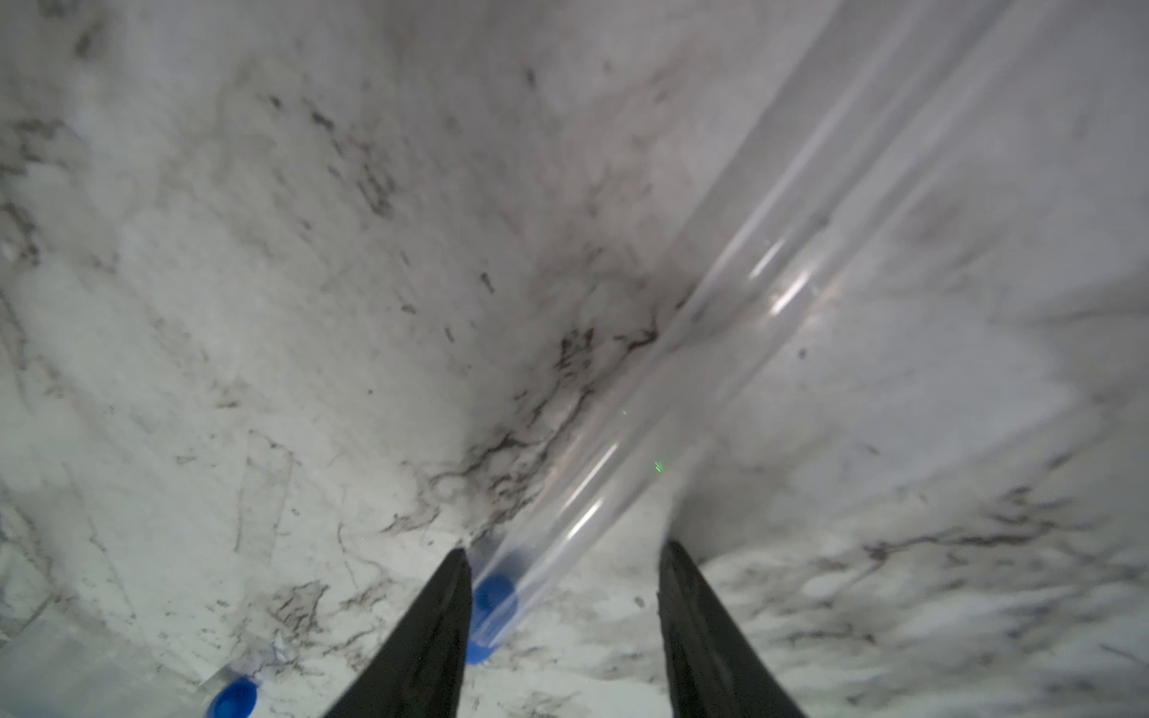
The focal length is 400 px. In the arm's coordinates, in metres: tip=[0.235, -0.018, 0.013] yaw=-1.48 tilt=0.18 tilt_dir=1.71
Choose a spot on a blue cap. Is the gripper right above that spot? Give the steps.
Blue cap: pixel (497, 589)
Where the gripper would land: (558, 549)
Gap right in the picture ≈ -0.017 m
Gap up in the picture ≈ -0.020 m
Picture right, in the arm's axes = (cos(yaw), sin(yaw)) = (cos(-1.48), sin(-1.48)) = (0.091, -0.996)
Picture up, in the arm's axes = (-sin(yaw), cos(yaw)) = (0.996, 0.091)
Move = gap right * picture right + gap up * picture up = -0.017 * (0.091, -0.996) + (-0.020) * (0.996, 0.091) = (-0.021, 0.015) m
Target = tip + move = (0.235, -0.018) + (-0.021, 0.015) = (0.214, -0.003) m
Distance to move = sqrt((-0.021)^2 + 0.015^2) = 0.026 m
Lined up (within 0.02 m)? 0.026 >= 0.02, so no
